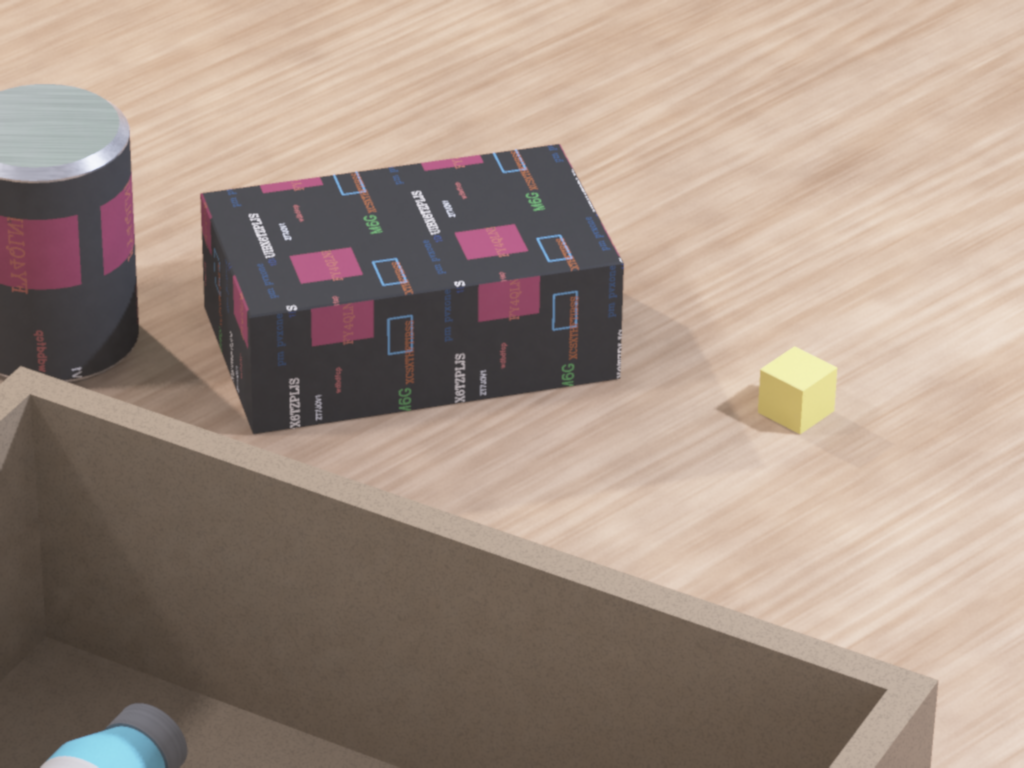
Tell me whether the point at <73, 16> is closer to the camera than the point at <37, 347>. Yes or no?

no

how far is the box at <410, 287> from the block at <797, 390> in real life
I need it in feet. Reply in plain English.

The block at <797, 390> and the box at <410, 287> are 0.5 ft apart.

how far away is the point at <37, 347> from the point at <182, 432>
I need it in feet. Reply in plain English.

The estimated distance from the point at <37, 347> to the point at <182, 432> is 0.8 ft.

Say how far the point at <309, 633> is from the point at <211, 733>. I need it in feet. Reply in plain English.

The real-world distance between the point at <309, 633> and the point at <211, 733> is approximately 0.2 ft.

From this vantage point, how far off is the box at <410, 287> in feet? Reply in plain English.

The box at <410, 287> appears at a camera distance of 5.7 ft.

